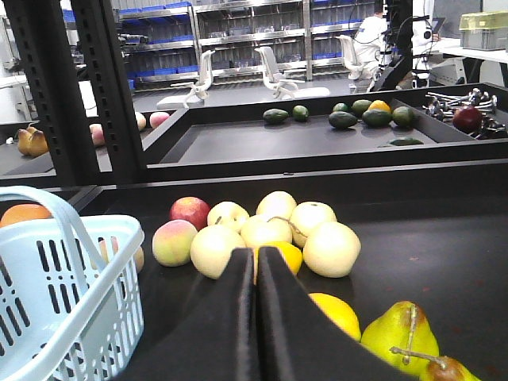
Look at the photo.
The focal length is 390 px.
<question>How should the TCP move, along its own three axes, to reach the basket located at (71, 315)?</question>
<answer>left 146 millimetres / down 150 millimetres / forward 162 millimetres</answer>
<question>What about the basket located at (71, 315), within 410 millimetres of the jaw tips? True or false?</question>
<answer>true</answer>
